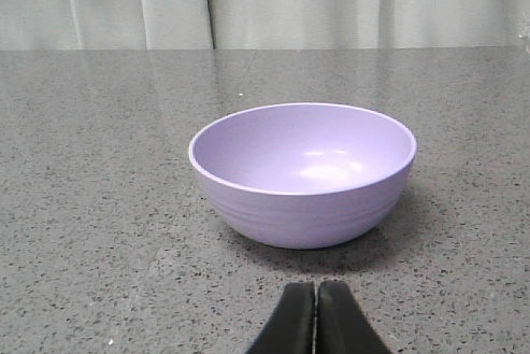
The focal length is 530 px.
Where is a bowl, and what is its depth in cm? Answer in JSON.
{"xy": [298, 175], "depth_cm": 37.1}
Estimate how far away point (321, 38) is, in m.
0.767
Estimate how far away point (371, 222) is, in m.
0.296
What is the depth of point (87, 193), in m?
0.391
